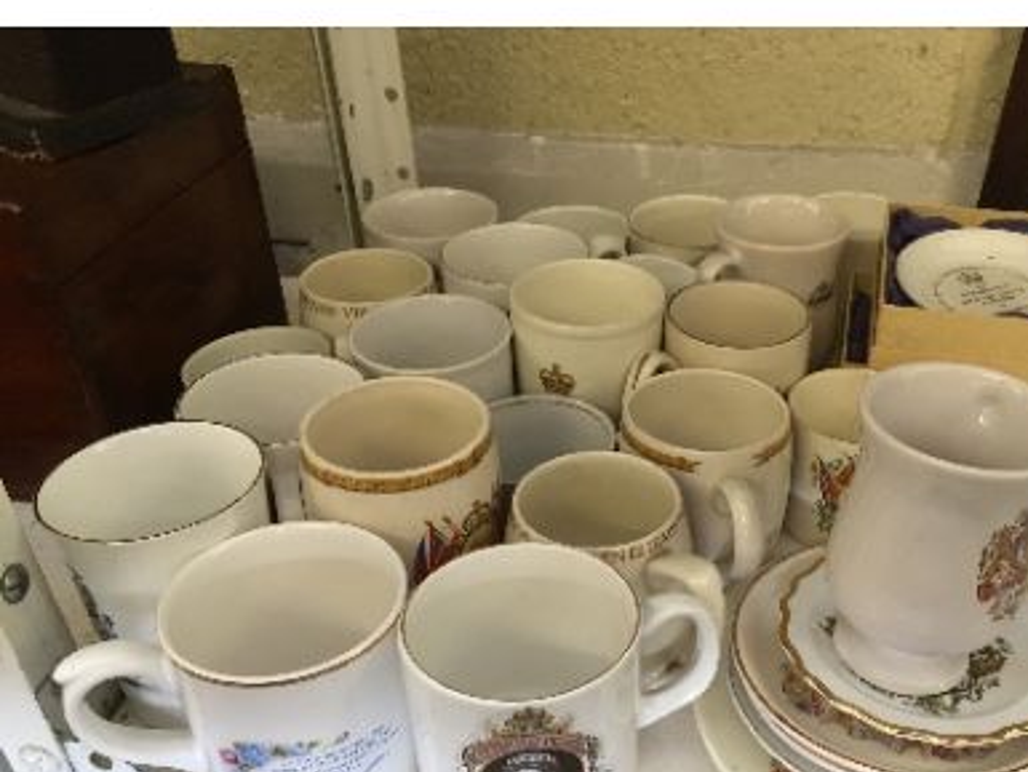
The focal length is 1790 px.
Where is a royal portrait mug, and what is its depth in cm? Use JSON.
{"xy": [538, 695], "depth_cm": 59.0}
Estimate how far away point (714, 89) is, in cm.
93.3
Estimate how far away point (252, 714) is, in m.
0.577
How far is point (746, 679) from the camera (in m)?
0.636
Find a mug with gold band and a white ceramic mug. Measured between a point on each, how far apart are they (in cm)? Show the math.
Mug with gold band: at (404, 466), depth ≈ 70.2 cm
White ceramic mug: at (271, 682), depth ≈ 56.8 cm
Offset in the image plane ≈ 7.6 cm
Depth offset = 70.2 - 56.8 = 13.4 cm
Straight-line distance = sqrt(offset in the image plane^2 + depth offset^2) = sqrt(7.6^2 + 13.4^2) = 15.4 cm
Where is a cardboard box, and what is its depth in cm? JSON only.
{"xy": [1015, 335], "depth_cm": 70.2}
